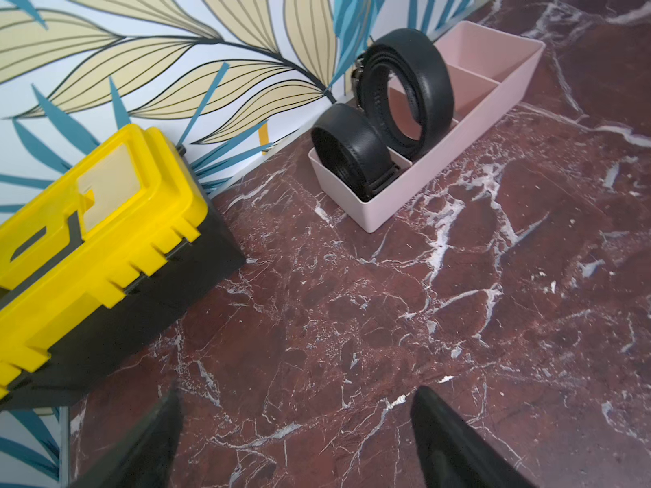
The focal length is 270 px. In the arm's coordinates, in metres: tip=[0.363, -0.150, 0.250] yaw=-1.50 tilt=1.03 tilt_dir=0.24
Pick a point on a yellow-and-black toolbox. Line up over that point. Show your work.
Yellow-and-black toolbox: at (47, 271)
Where the gripper would land: (361, 408)
Offset right in the picture ≈ -0.276 m
Offset up in the picture ≈ 0.111 m
Picture right, in the arm's axes = (cos(yaw), sin(yaw)) = (cos(-1.50), sin(-1.50)) = (0.071, -0.997)
Picture up, in the arm's axes = (-sin(yaw), cos(yaw)) = (0.997, 0.071)
Move = offset right · picture right + offset up · picture up = -0.276 · (0.071, -0.997) + 0.111 · (0.997, 0.071) = (0.091, 0.283) m
Target = tip + move = (0.363, -0.150) + (0.091, 0.283) = (0.454, 0.133) m
Distance to move = √(0.091² + 0.283²) = 0.297 m
Lined up already (within 0.02 m)? 0.297 ≥ 0.02, so no
